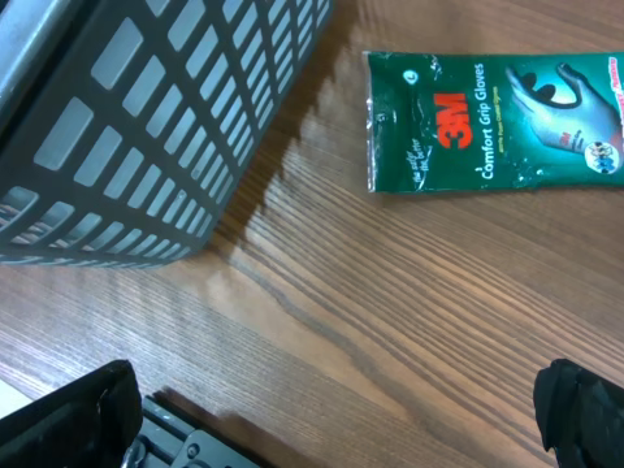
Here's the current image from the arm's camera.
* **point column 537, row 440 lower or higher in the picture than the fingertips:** Lower
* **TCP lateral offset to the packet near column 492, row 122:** Right 13.3 cm
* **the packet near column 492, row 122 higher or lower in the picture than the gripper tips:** Higher
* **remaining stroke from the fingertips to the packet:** 31.6 cm
